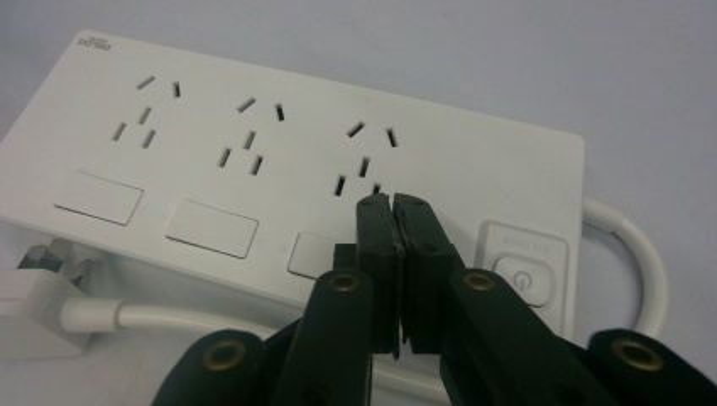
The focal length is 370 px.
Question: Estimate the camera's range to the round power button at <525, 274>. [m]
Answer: 0.114 meters.

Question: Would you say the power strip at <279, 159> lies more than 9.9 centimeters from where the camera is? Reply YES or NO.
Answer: YES.

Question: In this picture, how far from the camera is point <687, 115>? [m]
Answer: 0.162 meters.

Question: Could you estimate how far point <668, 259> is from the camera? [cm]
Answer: 14.1 centimeters.

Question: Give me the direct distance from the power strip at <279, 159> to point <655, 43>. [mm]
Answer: 188 millimeters.

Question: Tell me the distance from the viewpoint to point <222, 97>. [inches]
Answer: 5.6 inches.

